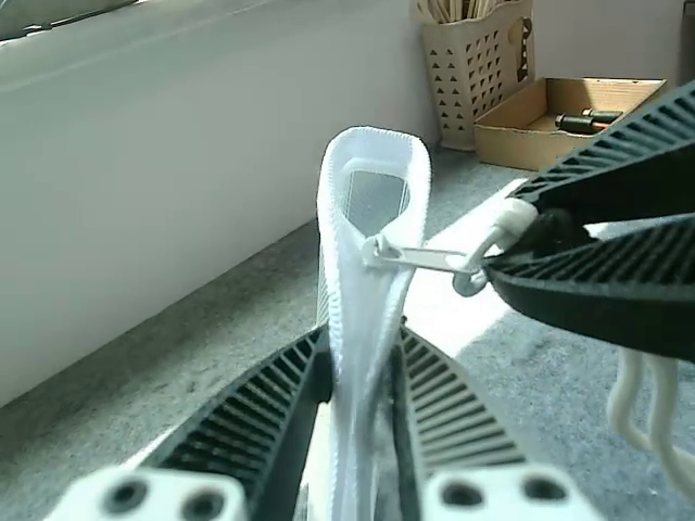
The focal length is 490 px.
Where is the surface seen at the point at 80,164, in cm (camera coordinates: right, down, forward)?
(-23.2, -8.4, 43.2)

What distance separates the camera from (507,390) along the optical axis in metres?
0.337

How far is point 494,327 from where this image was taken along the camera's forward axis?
0.391 m

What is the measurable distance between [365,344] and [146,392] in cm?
36.2

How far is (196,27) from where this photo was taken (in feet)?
1.494

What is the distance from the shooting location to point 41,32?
0.387 meters

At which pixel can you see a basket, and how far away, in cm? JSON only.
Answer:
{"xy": [478, 59], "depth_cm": 63.5}

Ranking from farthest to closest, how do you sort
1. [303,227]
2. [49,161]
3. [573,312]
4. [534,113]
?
[534,113] → [303,227] → [49,161] → [573,312]

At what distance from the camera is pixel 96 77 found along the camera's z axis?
16.52 inches

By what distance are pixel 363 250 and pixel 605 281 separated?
0.065 meters

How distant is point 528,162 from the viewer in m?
0.585

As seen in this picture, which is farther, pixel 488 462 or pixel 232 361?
pixel 232 361

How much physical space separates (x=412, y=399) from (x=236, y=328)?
396 mm

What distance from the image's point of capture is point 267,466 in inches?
3.52

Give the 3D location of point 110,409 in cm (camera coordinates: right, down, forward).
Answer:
(-20.2, 12.9, 42.3)

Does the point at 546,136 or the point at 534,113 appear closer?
the point at 546,136

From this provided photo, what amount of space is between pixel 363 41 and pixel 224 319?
1.189ft

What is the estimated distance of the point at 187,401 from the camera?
40.7cm
